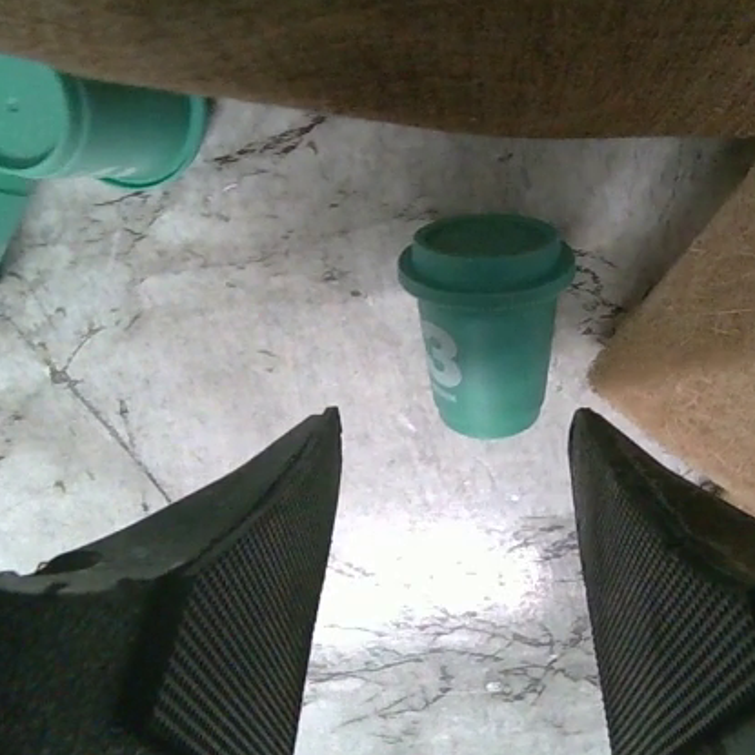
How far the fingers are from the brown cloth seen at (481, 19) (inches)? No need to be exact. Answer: 3 in
